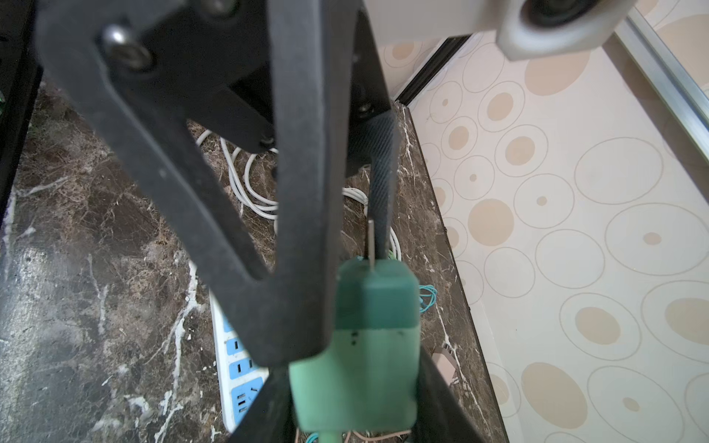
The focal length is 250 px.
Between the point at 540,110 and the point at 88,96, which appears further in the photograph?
the point at 540,110

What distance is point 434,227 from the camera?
621 mm

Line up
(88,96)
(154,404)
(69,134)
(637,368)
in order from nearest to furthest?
(88,96) < (154,404) < (69,134) < (637,368)

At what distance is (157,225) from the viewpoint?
31.7 cm

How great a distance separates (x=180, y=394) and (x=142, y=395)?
0.033 metres

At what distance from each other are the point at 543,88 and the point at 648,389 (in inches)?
20.24

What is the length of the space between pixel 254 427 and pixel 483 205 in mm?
641

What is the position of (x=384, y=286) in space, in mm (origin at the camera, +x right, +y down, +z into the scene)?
(9, 19, 74)

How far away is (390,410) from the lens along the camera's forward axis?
0.250 ft

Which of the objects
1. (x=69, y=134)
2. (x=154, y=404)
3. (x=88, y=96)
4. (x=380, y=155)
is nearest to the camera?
(x=88, y=96)

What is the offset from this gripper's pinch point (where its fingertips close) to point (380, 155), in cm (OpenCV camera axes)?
(1.3, -7.7, 1.8)

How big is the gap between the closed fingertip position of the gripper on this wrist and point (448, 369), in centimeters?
46.3

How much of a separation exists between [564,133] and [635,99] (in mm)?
94

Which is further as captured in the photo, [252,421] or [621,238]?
[621,238]

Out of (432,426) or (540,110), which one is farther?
(540,110)

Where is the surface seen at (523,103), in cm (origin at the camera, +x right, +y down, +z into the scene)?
(36.2, -23.2, 53.3)

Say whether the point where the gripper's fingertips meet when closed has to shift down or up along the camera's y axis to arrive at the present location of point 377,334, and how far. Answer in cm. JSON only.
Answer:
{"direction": "up", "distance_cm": 1.8}

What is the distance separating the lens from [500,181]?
0.569 meters

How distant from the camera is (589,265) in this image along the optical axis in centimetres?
44.3

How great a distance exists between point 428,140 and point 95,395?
2.556 feet

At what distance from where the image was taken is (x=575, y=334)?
456mm

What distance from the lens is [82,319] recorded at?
25.5cm

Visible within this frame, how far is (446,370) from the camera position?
1.522ft

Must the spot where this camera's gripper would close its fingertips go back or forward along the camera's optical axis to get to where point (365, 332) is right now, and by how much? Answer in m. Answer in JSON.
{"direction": "back", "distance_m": 0.020}

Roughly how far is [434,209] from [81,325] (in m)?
0.640

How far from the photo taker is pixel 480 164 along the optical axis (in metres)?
0.607

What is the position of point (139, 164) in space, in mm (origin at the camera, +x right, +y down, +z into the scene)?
(-44, -10, 51)
